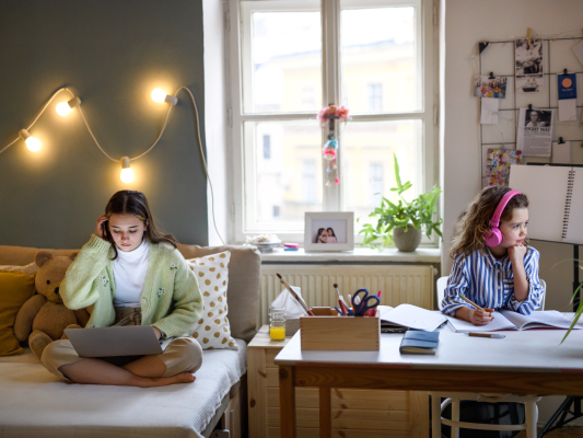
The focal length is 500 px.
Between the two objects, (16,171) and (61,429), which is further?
(16,171)

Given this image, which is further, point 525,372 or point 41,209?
point 41,209

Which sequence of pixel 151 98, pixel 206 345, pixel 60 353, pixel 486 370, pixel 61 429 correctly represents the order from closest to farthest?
1. pixel 486 370
2. pixel 61 429
3. pixel 60 353
4. pixel 206 345
5. pixel 151 98

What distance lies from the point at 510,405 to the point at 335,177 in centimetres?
145

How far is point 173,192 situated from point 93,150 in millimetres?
469

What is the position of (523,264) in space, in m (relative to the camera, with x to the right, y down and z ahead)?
(0.86, 0.17, 1.89)

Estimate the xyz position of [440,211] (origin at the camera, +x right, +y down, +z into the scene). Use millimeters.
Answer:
(804, -39, 2734)

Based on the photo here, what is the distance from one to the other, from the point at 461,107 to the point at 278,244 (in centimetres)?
117

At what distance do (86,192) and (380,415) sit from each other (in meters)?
1.79

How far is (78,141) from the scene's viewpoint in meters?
2.59

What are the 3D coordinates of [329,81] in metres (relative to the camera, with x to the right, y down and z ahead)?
(0.22, -0.78, 2.86)

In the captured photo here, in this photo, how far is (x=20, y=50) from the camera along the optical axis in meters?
2.61

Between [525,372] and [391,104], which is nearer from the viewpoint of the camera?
[525,372]

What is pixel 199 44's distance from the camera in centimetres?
252

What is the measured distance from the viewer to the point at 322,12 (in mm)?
2861

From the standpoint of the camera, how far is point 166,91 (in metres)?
2.54

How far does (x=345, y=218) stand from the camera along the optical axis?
8.94ft

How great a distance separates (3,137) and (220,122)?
1143 millimetres

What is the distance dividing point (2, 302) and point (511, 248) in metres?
2.07

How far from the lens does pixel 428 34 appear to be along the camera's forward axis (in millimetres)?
2786

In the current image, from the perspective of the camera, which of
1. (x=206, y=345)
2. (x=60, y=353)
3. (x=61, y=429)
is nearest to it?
(x=61, y=429)

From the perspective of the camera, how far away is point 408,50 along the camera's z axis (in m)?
2.86

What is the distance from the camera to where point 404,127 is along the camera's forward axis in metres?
2.87
